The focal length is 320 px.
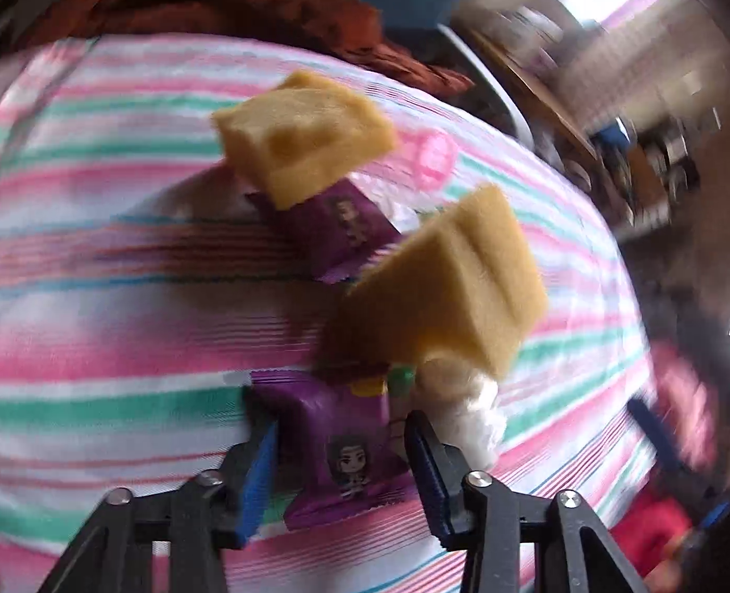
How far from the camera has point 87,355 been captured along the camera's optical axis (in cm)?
8.7

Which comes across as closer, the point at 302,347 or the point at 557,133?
the point at 302,347

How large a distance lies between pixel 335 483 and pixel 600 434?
11.72 inches

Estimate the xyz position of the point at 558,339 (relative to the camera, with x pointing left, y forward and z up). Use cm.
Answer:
(-17.1, 24.3, -3.3)

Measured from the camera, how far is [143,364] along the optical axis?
9.9 cm

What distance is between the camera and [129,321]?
0.10 m

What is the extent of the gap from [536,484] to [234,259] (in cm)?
23.3

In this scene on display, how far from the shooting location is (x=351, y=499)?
0.10 metres

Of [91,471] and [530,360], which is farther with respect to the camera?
[530,360]

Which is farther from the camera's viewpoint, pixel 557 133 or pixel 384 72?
pixel 557 133

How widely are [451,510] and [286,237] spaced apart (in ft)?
0.43

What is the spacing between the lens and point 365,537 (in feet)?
0.36

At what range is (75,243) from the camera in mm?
97

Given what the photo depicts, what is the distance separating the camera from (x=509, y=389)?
188mm

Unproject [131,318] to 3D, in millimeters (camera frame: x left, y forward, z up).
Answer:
(92, 102, -6)

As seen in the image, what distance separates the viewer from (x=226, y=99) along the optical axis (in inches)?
6.65

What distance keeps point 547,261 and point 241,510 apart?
1.052 feet

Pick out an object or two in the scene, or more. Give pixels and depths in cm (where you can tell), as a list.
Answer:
- purple snack packet (345, 437): 10.4 cm
- crumpled plastic wad (471, 411): 12.3 cm
- yellow sponge (449, 286): 9.5 cm
- pink ring (431, 158)
